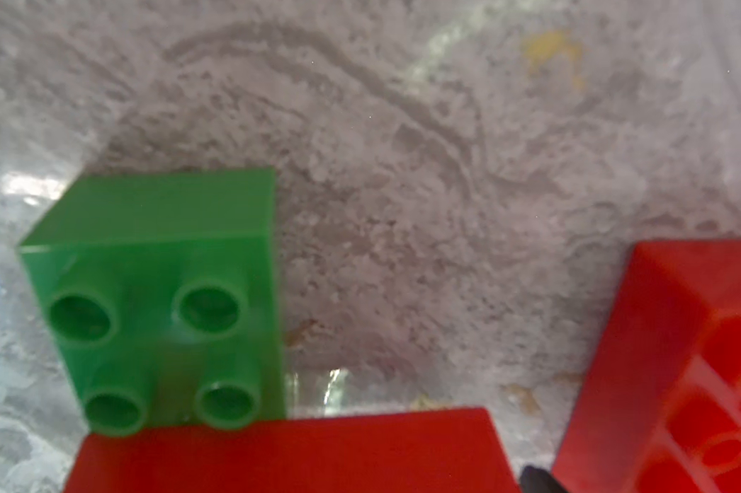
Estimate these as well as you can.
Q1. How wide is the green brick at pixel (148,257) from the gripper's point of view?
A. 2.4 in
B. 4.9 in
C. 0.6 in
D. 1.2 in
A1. D

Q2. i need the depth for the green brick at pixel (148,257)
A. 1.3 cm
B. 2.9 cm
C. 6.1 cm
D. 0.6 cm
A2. C

